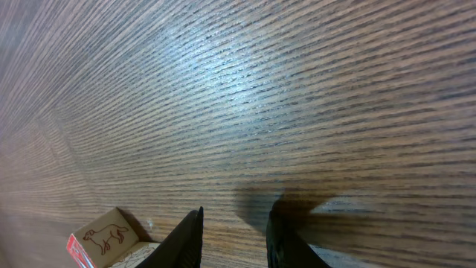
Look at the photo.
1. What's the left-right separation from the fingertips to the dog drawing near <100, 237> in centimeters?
8.5 left
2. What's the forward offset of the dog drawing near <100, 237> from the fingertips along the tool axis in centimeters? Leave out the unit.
3.6
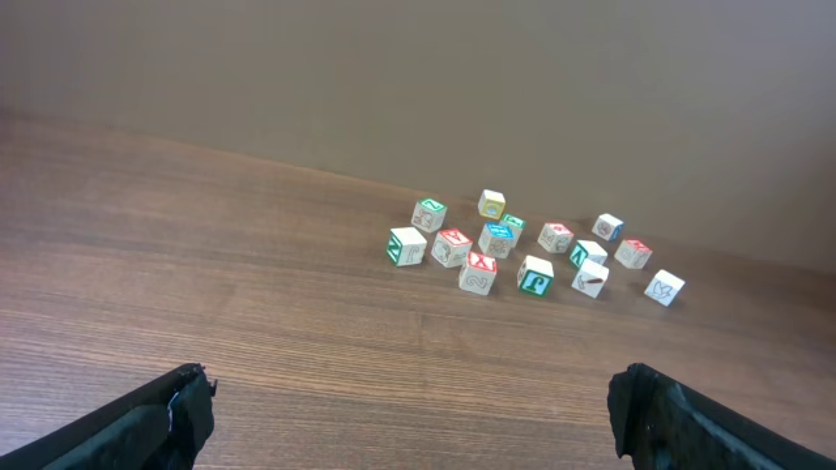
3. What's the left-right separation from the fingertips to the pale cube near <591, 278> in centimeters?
19.6 right
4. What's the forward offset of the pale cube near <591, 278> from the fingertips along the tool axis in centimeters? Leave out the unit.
34.0
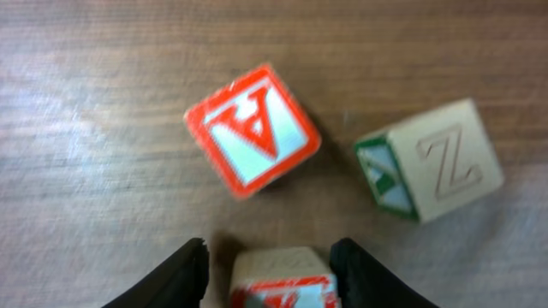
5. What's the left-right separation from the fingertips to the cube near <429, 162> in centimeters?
4.7 right
